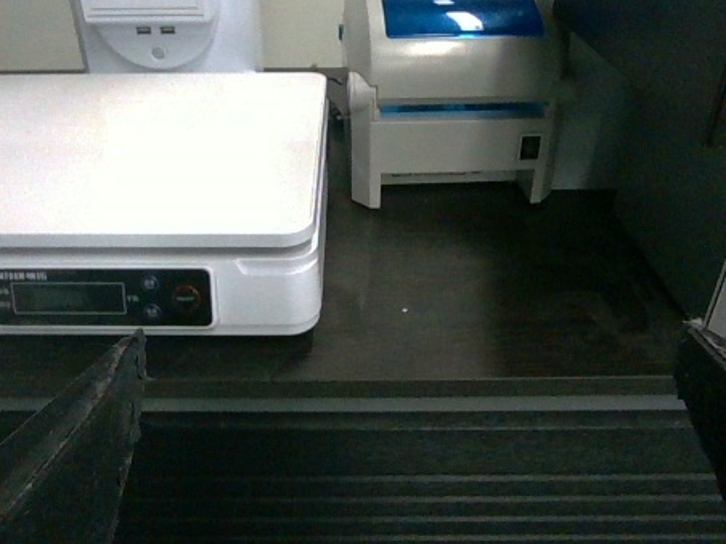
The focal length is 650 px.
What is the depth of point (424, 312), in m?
0.445
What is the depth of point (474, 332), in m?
0.426
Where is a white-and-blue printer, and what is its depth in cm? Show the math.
Location: (452, 82)
Opposite edges: (345, 92), (575, 88)
Span in the image = √((575 - 345)² + (92 - 88)²) = 230 px
Physical span ≈ 18.0 cm
Depth = focal length · physical span / span in the image = 650 · 18.0 / 230 = 50.9 cm
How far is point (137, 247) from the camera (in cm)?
37.2
